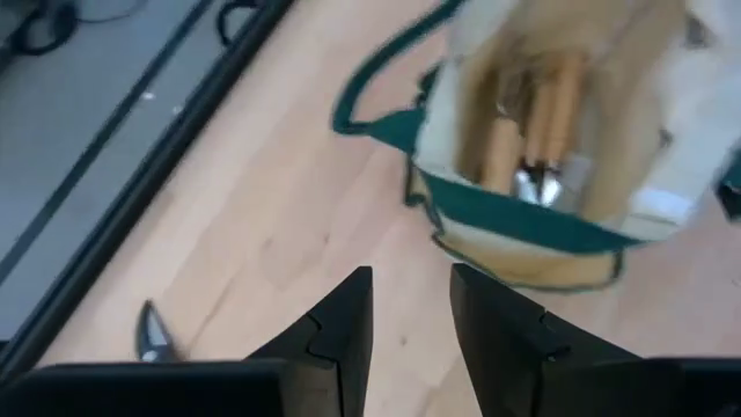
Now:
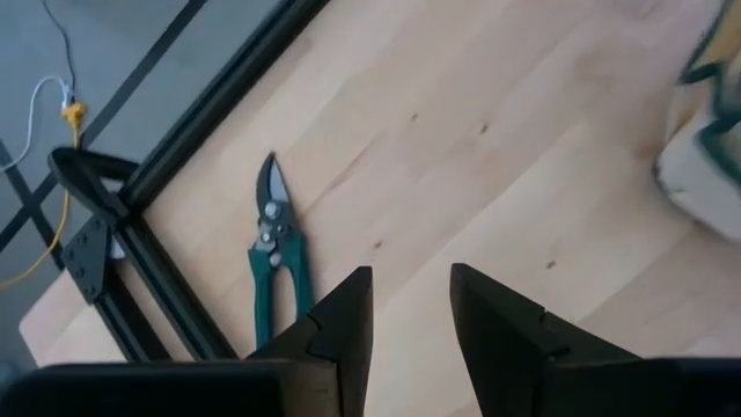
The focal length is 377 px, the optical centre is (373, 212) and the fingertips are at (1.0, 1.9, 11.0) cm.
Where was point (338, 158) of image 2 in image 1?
[209, 291]
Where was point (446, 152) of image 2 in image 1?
[300, 265]
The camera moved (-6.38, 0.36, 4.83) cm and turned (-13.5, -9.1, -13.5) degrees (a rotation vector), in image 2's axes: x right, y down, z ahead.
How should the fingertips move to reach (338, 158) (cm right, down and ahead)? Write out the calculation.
In image 1: (209, 291)
Lens distortion: small
With the camera's turn undone = (209, 291) rotated by (13.5, 9.1, 13.5) degrees = (274, 169)
Disparity in x = 274 − 338 = -64 px
Pixels from centre = 274 − 373 = -99 px
Depth = (focal length × move right − pixels from centre × move ahead) ÷ disparity = (377 × (-6.38) − (-99) × 4.83) ÷ (-64) = (-2405.26 − (-478.17)) ÷ (-64) = -1927.09 ÷ (-64) = 30.1 cm
Right of the camera = (x − centre x) × depth ÷ focal length = (338 − 373) × 30.1 ÷ 377 = -2.8 cm
Down from the camera = (y − centre y) × depth ÷ focal length = (158 − 212) × 30.1 ÷ 377 = -4.3 cm
Offset = (right, down, depth) − fingertips = (-2.8, -4.3, 30.1) − (1.0, 1.9, 11.0) = (-3.8, -6.2, 19.1) cm
Between the fingers? no
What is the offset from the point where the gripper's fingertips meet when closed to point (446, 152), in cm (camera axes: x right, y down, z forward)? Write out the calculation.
In image 1: (300, 265)
Lens distortion: small
With the camera's turn undone = (300, 265) rotated by (13.5, 9.1, 13.5) degrees = (361, 165)
Disparity in x = 361 − 446 = -85 px
Pixels from centre = 361 − 373 = -12 px
Depth = (focal length × move right − pixels from centre × move ahead) ÷ disparity = (377 × (-6.38) − (-12) × 4.83) ÷ (-85) = (-2405.26 − (-57.96)) ÷ (-85) = -2347.3 ÷ (-85) = 27.6 cm
Right of the camera = (x − centre x) × depth ÷ focal length = (446 − 373) × 27.6 ÷ 377 = 5.3 cm
Down from the camera = (y − centre y) × depth ÷ focal length = (152 − 212) × 27.6 ÷ 377 = -4.4 cm
Offset = (right, down, depth) − fingertips = (5.3, -4.4, 27.6) − (1.0, 1.9, 11.0) = (4.3, -6.3, 16.6) cm
Between the fingers? no
